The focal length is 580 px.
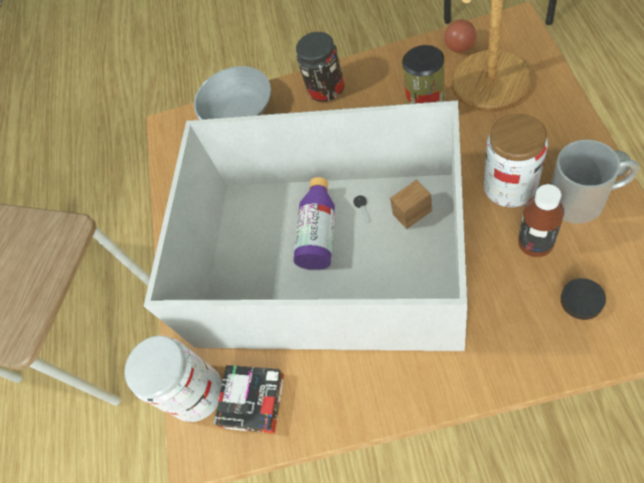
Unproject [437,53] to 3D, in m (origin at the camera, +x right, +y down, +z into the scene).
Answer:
(0.180, -0.294, 0.912)

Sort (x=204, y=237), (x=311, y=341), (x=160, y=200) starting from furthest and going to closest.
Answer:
1. (x=160, y=200)
2. (x=204, y=237)
3. (x=311, y=341)

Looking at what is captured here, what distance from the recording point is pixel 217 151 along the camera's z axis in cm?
93.2

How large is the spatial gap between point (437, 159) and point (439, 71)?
136 mm

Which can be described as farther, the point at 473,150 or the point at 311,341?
the point at 473,150

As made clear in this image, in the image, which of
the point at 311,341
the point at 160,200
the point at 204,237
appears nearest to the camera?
the point at 311,341

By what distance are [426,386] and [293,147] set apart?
0.41 metres

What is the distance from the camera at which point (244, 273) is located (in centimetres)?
93.0

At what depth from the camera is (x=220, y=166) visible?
0.97 m

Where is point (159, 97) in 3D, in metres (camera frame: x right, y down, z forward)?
(-0.679, -0.603, 2.433)

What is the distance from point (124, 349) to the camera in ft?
6.24

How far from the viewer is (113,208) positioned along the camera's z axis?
86.42 inches

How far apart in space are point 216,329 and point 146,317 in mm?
1230

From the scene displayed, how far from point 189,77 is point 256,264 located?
1742 millimetres

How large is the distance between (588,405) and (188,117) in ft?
4.12

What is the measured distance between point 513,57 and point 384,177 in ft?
1.05

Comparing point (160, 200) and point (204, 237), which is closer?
point (204, 237)

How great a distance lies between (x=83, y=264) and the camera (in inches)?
82.68

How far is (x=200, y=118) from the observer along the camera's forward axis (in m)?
1.05

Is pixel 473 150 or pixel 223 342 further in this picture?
pixel 473 150

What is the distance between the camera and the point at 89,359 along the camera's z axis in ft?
6.27

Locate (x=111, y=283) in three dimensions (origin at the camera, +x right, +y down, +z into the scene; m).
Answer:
(-0.737, 0.146, 2.037)

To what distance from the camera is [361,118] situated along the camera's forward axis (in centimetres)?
83.5
